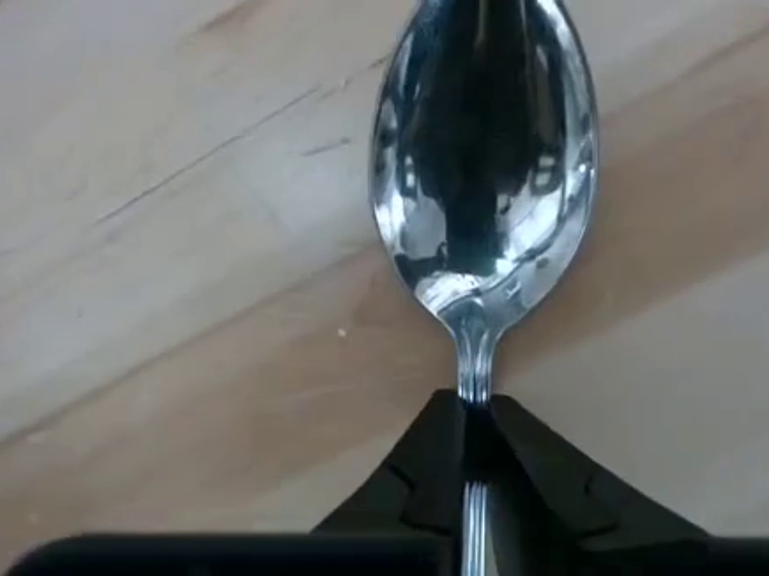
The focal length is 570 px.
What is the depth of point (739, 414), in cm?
10.7
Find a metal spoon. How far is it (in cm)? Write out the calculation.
Position in the image: (487, 117)
Opposite edges: (373, 204), (591, 204)
Size in the image = 591 - 373 = 218 px
Physical size: about 3.8 cm
Depth = focal length * physical size / size in the image = 570 * 3.8 / 218 = 9.9 cm
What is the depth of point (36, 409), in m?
0.121
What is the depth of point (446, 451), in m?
0.078
